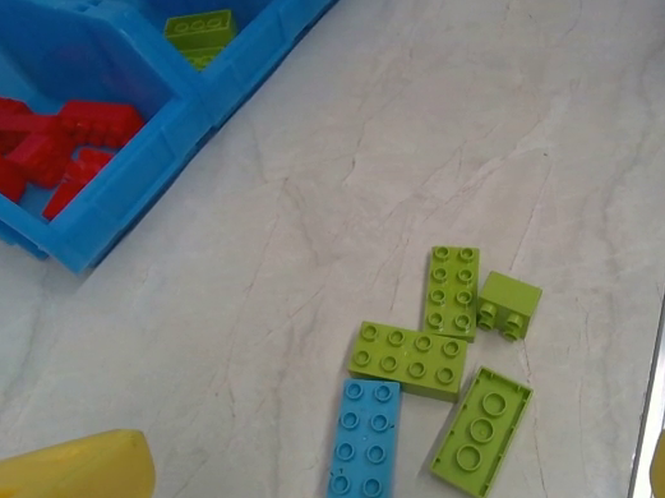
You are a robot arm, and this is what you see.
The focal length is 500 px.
Is the blue brick at (x=360, y=482) or the red lego at (x=96, y=124) the nearer one? the blue brick
Is the crosswise green brick at (x=508, y=300)'s width under 5 cm? yes
